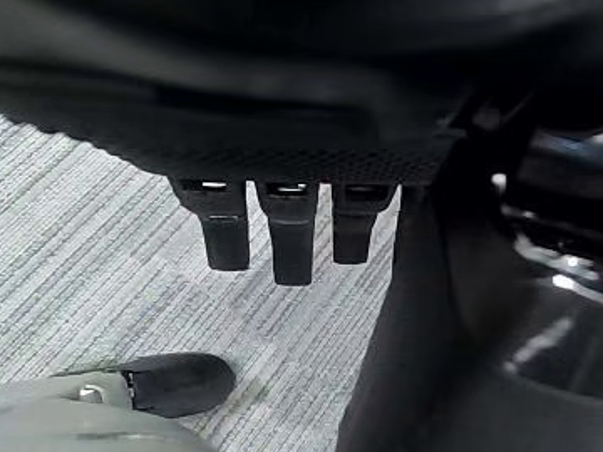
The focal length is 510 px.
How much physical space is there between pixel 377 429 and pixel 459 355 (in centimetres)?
2.0

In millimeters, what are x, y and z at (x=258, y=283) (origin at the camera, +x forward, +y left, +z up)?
(631, 52, -72)

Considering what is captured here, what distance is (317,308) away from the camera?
25.13 inches

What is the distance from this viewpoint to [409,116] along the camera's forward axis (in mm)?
61

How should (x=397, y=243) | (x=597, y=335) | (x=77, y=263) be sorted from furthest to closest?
(x=77, y=263) → (x=397, y=243) → (x=597, y=335)

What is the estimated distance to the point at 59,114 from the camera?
0.220 feet

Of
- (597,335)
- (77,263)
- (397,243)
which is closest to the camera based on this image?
(597,335)

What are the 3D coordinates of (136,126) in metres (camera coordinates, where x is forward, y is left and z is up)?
(0.069, 0.021, 0.012)

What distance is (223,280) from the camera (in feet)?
2.04

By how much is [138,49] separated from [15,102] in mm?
19

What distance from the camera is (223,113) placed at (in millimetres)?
64

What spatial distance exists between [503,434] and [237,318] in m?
0.57

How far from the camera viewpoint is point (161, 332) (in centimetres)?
59.5

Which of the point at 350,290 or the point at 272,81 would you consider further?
the point at 350,290

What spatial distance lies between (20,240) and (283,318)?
301 millimetres

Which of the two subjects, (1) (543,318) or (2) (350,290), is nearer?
(1) (543,318)

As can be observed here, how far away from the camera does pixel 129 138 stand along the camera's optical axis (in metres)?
0.07

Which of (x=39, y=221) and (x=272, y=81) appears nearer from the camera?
(x=272, y=81)

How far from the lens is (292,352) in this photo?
619 millimetres

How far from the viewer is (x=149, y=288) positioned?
0.60 m

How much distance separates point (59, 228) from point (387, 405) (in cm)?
60.2

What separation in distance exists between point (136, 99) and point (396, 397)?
0.05m

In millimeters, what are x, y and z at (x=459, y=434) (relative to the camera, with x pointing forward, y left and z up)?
(59, -19, -26)
